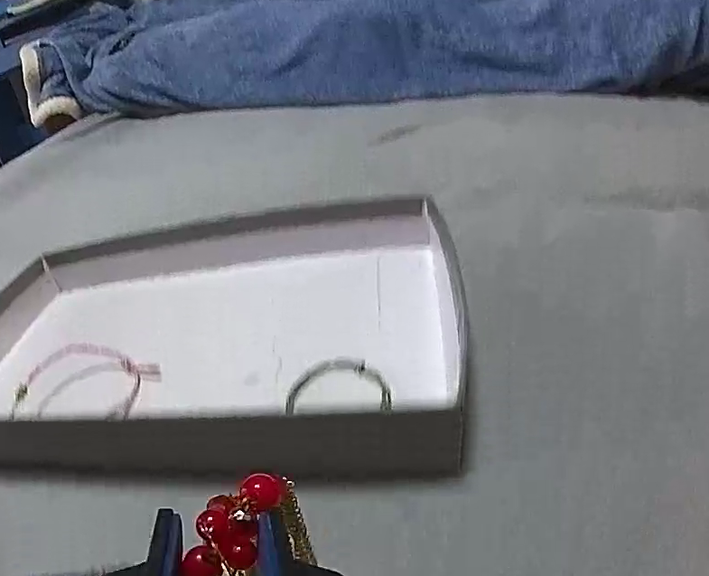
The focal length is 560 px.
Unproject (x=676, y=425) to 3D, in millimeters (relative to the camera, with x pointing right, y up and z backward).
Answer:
(143, -49, -207)

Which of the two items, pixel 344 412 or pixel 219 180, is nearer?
pixel 344 412

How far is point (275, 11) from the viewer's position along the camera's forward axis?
935mm

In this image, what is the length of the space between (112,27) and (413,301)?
1.129 meters

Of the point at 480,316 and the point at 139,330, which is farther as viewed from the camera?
the point at 139,330

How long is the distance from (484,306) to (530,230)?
106 mm

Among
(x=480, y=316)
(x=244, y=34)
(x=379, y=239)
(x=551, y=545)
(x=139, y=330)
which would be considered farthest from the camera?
(x=244, y=34)

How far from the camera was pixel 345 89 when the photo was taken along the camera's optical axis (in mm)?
883

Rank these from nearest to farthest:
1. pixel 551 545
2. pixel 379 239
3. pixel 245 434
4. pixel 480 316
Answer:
1. pixel 551 545
2. pixel 245 434
3. pixel 480 316
4. pixel 379 239

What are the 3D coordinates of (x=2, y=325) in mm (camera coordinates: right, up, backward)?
(-240, -19, -329)

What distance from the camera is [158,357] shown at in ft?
0.967

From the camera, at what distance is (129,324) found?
33.4 centimetres

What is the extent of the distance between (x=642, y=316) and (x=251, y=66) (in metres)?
0.823

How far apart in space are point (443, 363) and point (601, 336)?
8.7 cm

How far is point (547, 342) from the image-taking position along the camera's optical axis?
26.7 cm

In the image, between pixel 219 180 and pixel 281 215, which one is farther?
pixel 219 180

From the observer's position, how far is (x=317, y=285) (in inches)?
13.21

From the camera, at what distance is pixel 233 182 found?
0.554m

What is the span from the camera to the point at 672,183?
1.419 ft

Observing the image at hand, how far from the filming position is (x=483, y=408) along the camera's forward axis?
0.233 m

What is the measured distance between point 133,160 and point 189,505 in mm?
650

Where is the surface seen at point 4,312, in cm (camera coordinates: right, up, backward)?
(-24.1, -0.9, -33.4)

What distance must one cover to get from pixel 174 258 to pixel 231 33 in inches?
28.41
